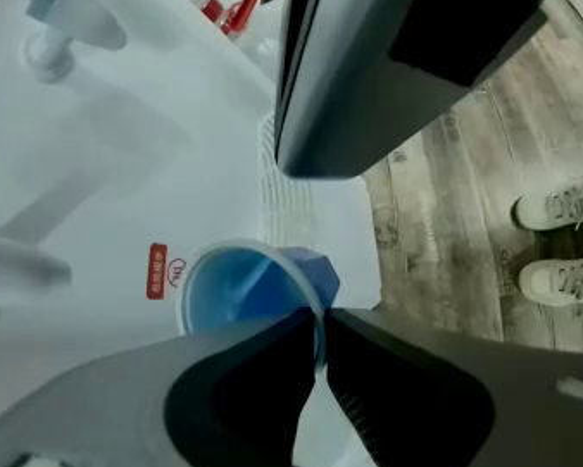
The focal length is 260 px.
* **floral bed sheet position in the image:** floral bed sheet not visible
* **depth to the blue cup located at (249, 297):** 147 millimetres
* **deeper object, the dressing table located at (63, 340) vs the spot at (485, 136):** not found
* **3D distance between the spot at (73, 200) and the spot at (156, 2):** 144 millimetres
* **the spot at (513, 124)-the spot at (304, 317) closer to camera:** the spot at (304, 317)
